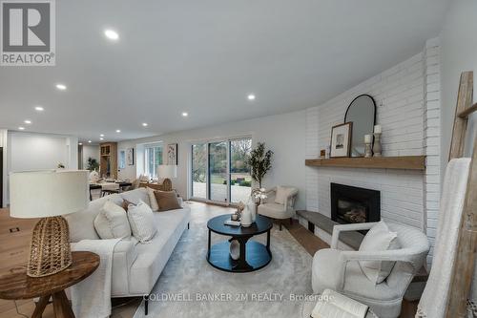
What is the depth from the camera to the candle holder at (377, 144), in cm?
246.5
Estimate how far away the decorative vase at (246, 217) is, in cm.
262.5
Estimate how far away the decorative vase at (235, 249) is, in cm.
254.7
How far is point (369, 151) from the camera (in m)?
2.56
